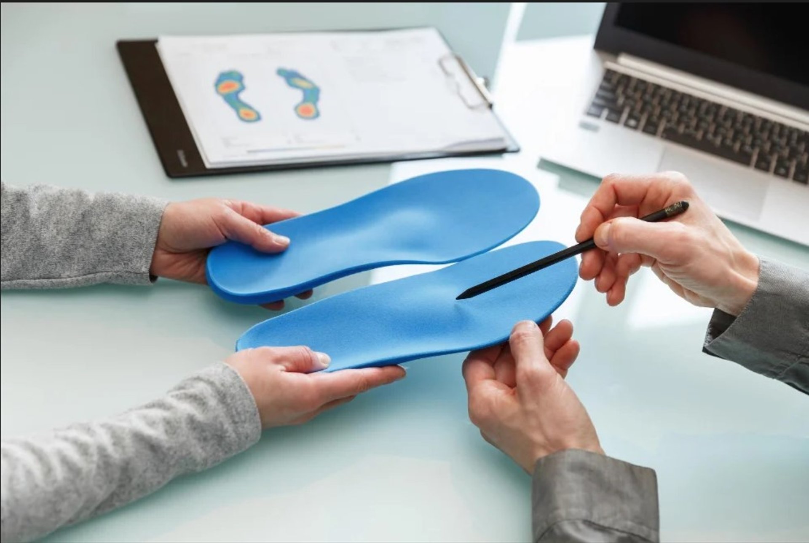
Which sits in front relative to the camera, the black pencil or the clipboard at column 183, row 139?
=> the black pencil
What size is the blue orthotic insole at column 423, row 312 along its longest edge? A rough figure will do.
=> 25 centimeters
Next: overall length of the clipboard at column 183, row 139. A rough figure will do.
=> 32 centimeters
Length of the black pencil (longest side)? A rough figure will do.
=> 18 centimeters
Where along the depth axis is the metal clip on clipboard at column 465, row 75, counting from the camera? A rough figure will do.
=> 125 centimeters
